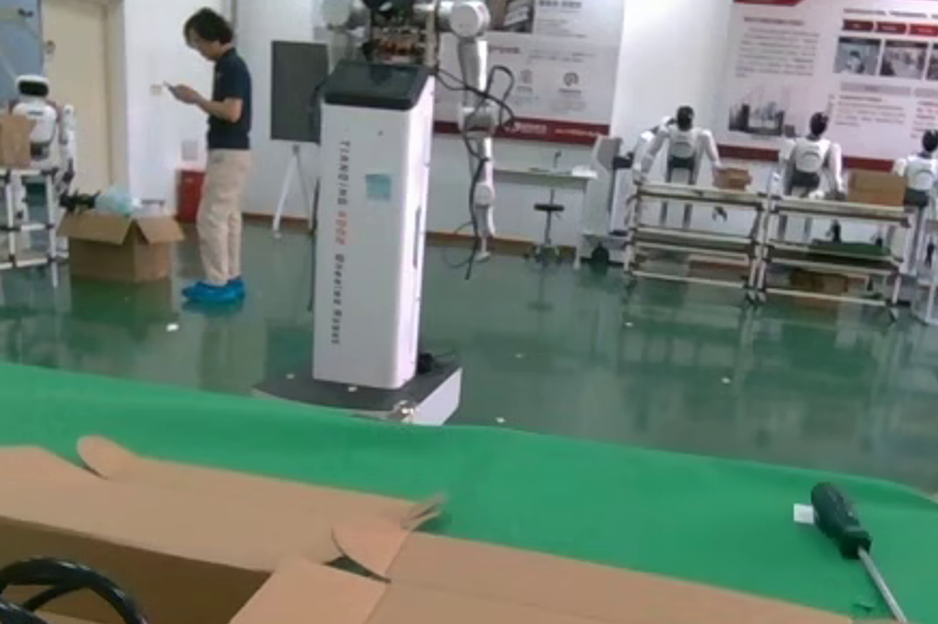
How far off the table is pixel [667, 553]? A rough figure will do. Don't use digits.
Zero centimetres

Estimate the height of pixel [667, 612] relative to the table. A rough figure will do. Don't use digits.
Five centimetres

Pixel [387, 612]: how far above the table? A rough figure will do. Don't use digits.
Five centimetres

